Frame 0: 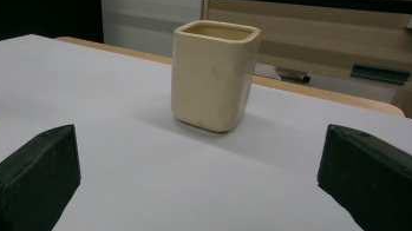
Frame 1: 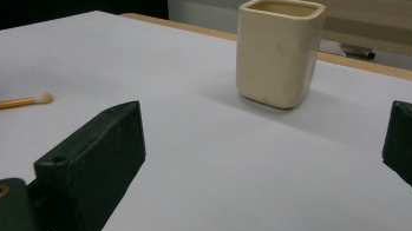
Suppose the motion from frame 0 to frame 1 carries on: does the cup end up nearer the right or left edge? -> Right.
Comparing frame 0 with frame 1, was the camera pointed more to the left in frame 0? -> No.
